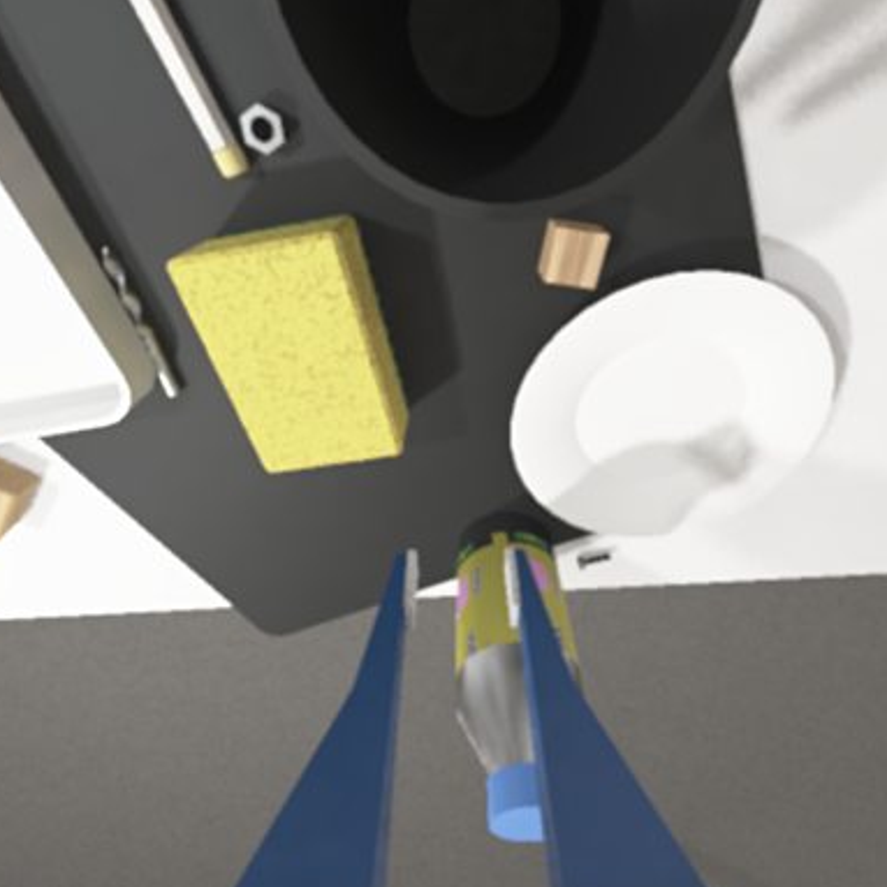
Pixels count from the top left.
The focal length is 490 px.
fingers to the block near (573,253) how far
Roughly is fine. approximately 12 cm
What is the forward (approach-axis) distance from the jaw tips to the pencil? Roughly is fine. approximately 12 cm
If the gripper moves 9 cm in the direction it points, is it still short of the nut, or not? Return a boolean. true
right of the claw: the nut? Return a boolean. false
